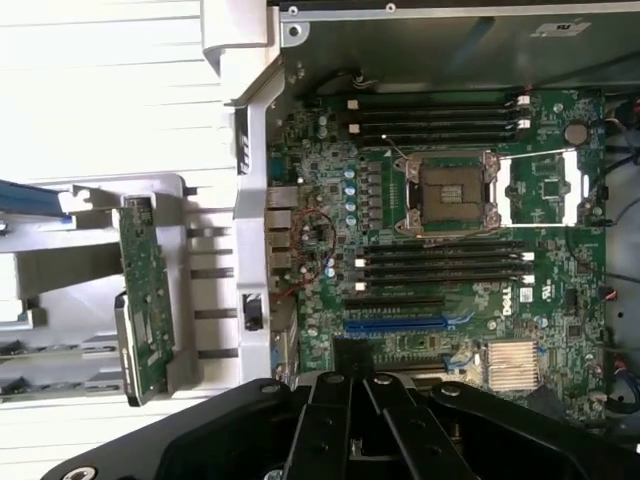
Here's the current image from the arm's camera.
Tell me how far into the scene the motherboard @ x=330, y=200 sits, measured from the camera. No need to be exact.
36 centimetres.
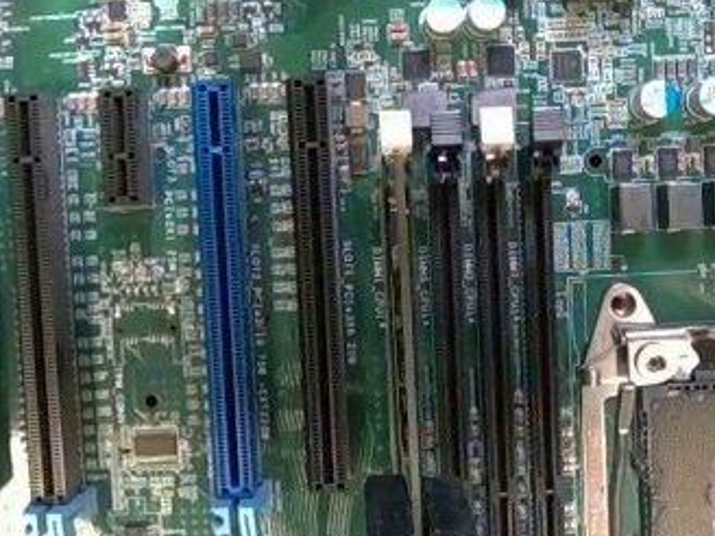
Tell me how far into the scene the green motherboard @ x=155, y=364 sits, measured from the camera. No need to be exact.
20 centimetres.
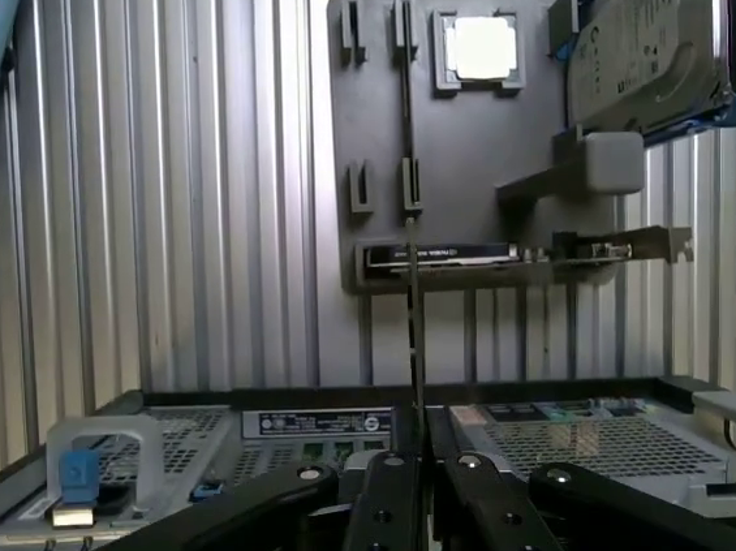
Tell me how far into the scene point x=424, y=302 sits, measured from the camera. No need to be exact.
38 centimetres.
